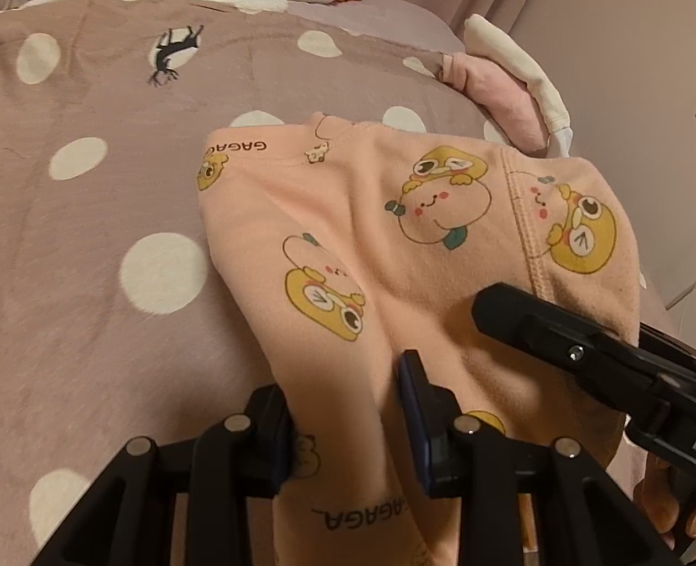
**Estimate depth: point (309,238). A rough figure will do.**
12 cm

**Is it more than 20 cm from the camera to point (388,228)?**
No

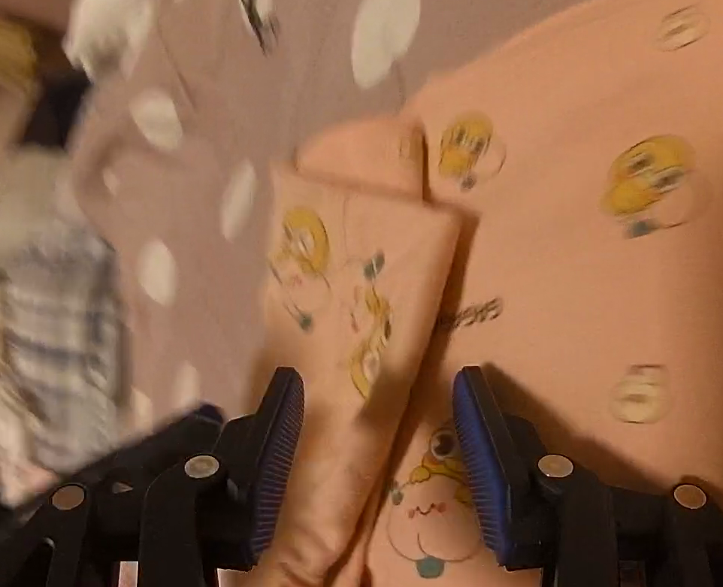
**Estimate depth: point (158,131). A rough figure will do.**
47 cm

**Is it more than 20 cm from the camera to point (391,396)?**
No

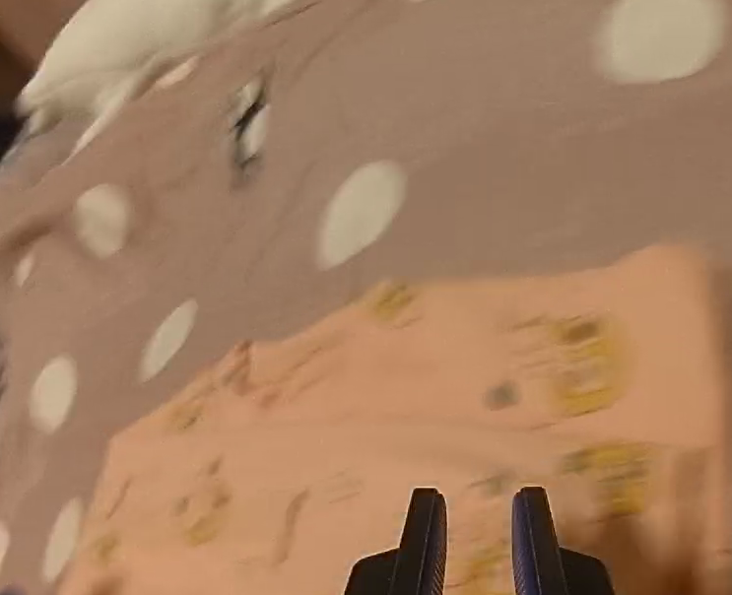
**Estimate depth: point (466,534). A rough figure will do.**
17 cm

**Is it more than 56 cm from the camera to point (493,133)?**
No

